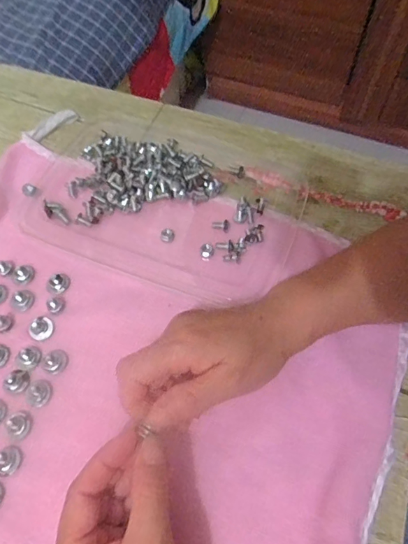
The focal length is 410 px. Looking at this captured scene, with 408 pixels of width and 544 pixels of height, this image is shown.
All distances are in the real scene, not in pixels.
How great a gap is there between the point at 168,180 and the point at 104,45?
0.596m

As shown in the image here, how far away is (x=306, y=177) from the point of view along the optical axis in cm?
40.0

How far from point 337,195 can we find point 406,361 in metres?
0.164

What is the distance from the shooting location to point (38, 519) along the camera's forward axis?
26.1 cm

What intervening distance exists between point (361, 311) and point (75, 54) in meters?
0.713

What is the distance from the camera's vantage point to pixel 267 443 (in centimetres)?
27.8

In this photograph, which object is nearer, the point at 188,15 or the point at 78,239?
the point at 78,239

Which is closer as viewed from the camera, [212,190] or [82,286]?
[82,286]

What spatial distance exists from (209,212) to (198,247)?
0.038 metres

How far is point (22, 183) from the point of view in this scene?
1.277ft

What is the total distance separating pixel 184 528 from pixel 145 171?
0.288 m

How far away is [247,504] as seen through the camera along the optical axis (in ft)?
0.862

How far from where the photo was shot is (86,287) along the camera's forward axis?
0.339 metres

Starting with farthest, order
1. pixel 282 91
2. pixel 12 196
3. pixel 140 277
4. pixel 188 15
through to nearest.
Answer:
pixel 282 91, pixel 188 15, pixel 12 196, pixel 140 277

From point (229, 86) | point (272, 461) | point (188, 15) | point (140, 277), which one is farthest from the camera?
point (229, 86)

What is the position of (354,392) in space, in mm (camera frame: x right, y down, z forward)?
(106, 85, 291)

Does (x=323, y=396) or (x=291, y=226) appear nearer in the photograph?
(x=323, y=396)

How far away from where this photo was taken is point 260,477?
0.270m

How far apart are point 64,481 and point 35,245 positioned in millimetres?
189

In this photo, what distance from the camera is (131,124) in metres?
0.435

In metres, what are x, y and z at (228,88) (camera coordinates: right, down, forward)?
(0.117, -0.890, 2.012)

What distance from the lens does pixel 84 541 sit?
0.690ft

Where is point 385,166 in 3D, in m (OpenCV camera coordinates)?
(0.183, -0.106, 0.417)
